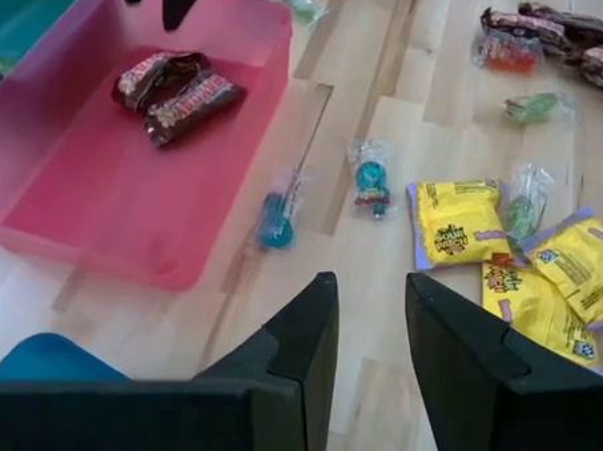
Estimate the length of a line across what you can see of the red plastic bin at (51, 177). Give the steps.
True size ≈ 18.9 cm
Edges: (14, 70), (245, 170)
Size in pixels = √((245 - 14)² + (170 - 70)²) = 252 px
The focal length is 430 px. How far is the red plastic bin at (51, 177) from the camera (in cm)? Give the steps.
Depth = focal length × true size / size in pixels = 430 × 18.9 / 252 = 32.2 cm
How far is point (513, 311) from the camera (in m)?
0.28
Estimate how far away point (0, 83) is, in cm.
31.3
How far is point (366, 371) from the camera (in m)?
0.28
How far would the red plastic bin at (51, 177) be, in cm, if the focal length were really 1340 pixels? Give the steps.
Depth = focal length × true size / size in pixels = 1340 × 18.9 / 252 = 100.5 cm
